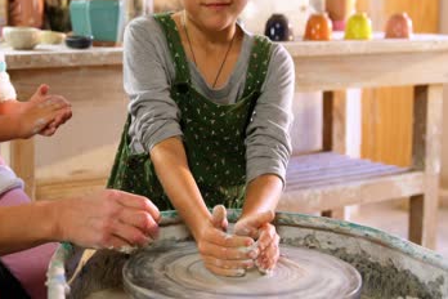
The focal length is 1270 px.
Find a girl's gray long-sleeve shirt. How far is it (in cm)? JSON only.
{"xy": [168, 114], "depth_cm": 226.3}
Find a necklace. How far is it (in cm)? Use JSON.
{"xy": [193, 52], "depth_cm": 236.2}
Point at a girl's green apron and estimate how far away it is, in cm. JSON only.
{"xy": [200, 133], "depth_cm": 235.1}
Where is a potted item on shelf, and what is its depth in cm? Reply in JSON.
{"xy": [98, 19], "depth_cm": 312.9}
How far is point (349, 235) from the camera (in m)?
1.905
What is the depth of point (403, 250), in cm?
183.1
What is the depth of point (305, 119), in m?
4.046
